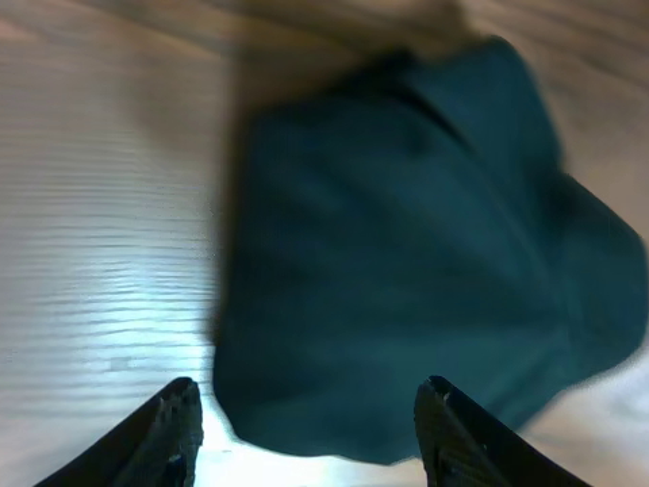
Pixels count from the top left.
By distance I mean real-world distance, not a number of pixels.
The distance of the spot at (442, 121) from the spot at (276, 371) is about 146 mm.
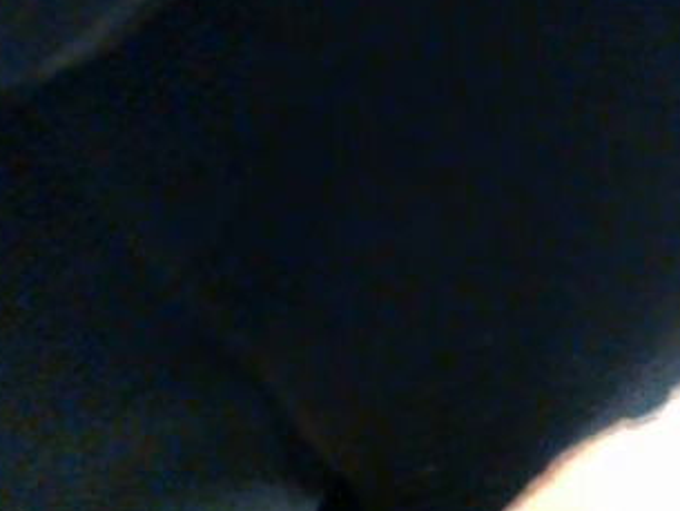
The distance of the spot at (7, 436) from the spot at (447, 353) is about 56 mm.
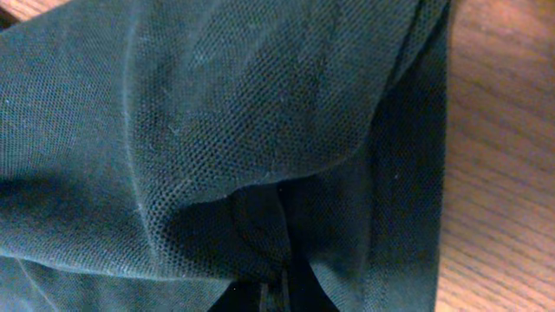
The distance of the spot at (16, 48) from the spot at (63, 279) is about 98 mm.
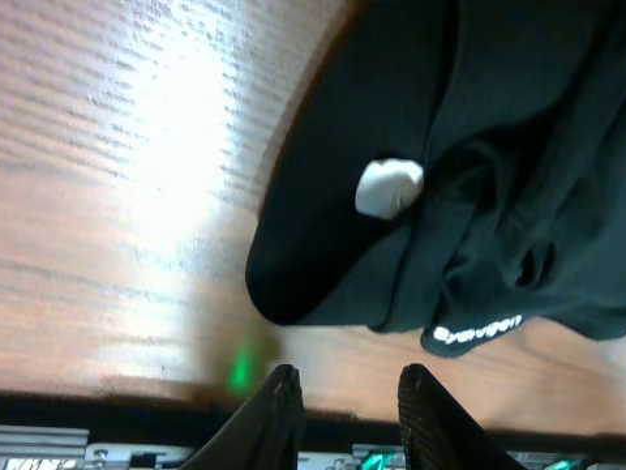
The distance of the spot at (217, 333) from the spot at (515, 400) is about 278 mm.
